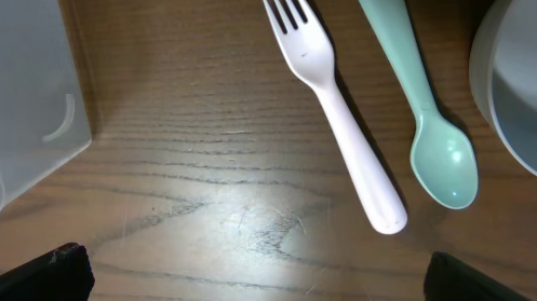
The alignment correction needed for the white fork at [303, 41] in the end effector's frame is 2.6cm right and 4.5cm up.
Only counting the approach direction, the mint green spoon is forward of the fingertip plane by 10.6cm.
To be in line with the mint green spoon, the fingertips should slide 10.6cm right.
The approach depth from the fingertips to the white fork is about 12.5cm.
